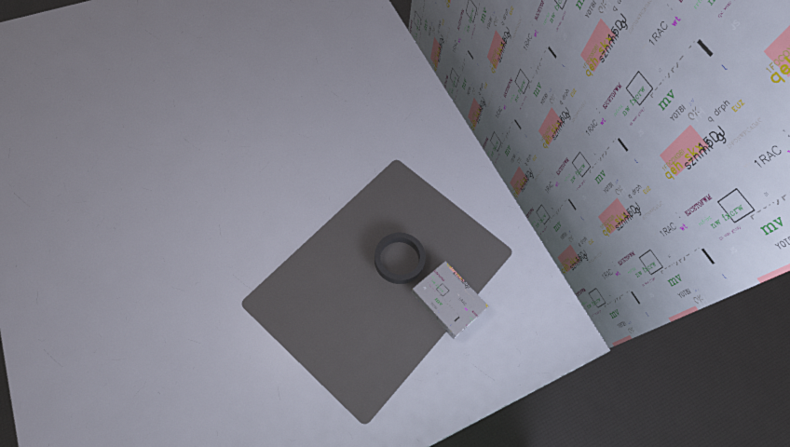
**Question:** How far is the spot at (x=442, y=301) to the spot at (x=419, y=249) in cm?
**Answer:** approx. 11 cm

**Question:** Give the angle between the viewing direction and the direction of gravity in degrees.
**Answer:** approx. 25 deg

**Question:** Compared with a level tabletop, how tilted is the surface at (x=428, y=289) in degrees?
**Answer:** approx. 0 deg

